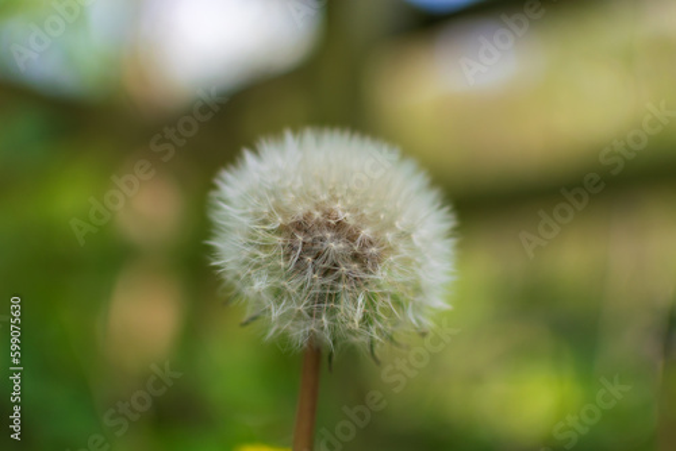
What width must the gripper clear to close on the fluffy sphere, in cm? Tell me briefly. About 4.5 centimetres, judging by the image.
